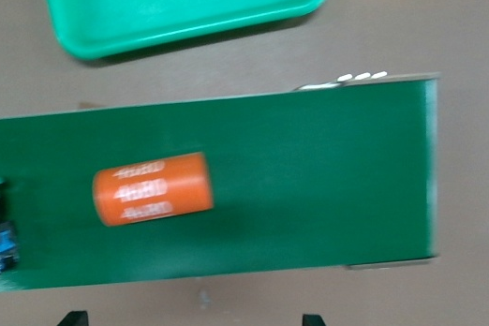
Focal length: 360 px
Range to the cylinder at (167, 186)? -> 25.0cm from the camera.
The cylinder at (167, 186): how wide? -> I'd put it at 4.0cm.
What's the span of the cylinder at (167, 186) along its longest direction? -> Somewhere around 8.4cm.
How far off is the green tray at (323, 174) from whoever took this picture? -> Looks like 30.1cm.
